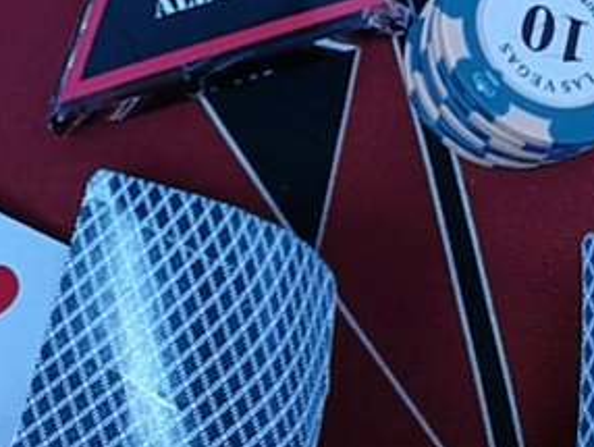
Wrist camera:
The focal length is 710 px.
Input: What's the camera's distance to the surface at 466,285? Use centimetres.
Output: roughly 12.1 centimetres
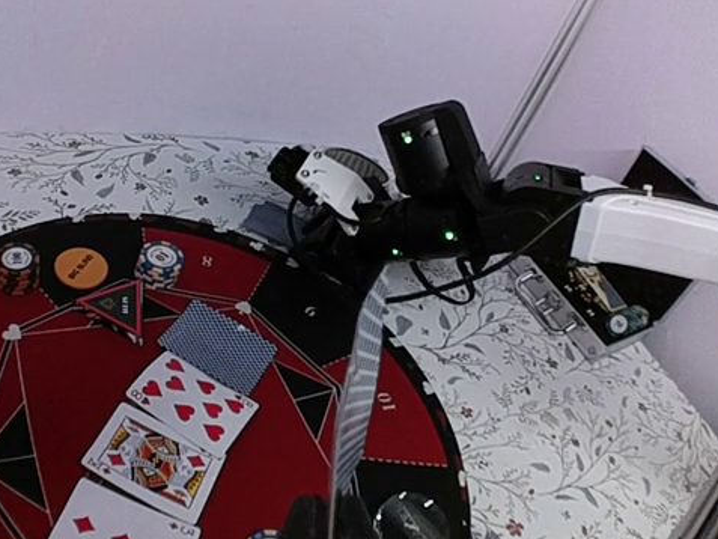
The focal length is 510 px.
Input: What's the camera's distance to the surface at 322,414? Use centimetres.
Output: roughly 40.2 centimetres
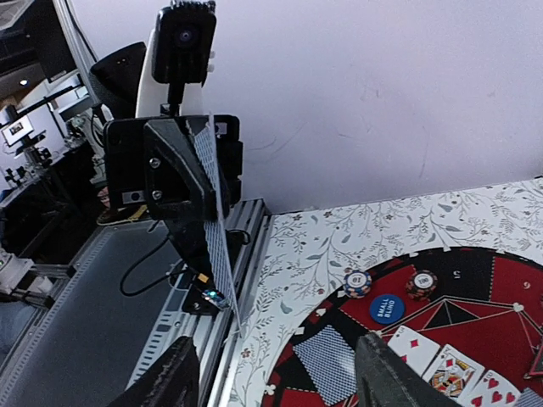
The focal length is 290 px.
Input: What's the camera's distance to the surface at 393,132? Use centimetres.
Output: roughly 53.4 centimetres
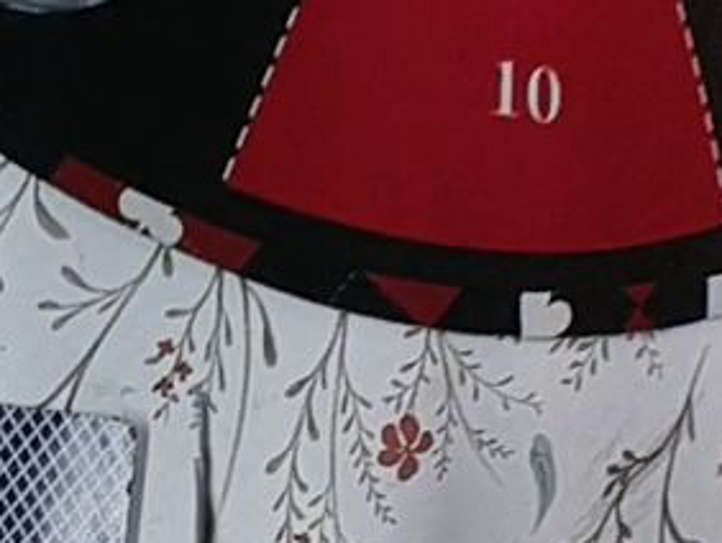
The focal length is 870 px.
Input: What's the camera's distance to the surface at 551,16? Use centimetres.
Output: roughly 21.1 centimetres
